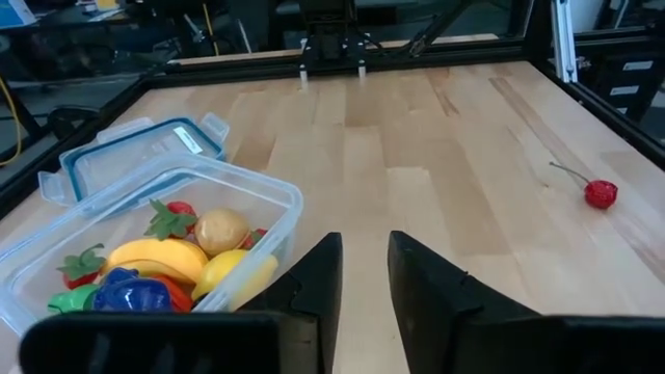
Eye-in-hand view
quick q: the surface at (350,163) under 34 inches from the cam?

Yes.

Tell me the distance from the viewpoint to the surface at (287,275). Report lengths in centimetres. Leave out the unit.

7.5

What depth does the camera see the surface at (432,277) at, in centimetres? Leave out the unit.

7.3

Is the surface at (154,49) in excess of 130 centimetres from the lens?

Yes.

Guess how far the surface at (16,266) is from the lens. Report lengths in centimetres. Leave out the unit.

23.4

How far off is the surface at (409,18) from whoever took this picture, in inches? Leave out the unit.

32.2

